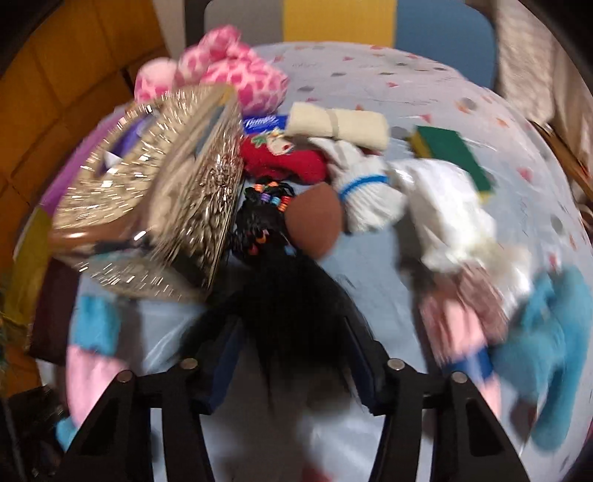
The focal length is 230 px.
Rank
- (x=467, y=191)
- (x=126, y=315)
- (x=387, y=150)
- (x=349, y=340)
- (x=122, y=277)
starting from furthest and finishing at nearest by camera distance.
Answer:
(x=387, y=150), (x=126, y=315), (x=467, y=191), (x=122, y=277), (x=349, y=340)

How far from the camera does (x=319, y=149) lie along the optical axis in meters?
0.20

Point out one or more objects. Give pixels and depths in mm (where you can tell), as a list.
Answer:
- big blue plush (549, 352)
- pink spotted plush (230, 71): 190 mm

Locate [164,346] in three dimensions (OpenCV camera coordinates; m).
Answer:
(-0.101, 0.069, 0.152)

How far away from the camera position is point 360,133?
194 millimetres

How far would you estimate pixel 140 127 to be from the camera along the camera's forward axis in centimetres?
11.7

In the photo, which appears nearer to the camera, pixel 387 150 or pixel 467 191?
pixel 467 191

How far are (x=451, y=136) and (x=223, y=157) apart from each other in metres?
0.26

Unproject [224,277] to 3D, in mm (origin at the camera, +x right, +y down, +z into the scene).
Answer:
(-53, 15, 175)

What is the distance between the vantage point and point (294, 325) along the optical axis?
13.5 centimetres

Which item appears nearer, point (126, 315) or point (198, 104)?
point (198, 104)

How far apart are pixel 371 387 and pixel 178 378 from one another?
0.07m

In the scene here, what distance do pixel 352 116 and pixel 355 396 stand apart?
249 millimetres

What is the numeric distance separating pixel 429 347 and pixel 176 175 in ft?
0.65

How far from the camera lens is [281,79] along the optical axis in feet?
0.77

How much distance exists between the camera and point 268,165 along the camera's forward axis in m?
0.19

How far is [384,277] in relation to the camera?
0.17 metres

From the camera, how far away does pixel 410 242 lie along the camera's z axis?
7.09 inches
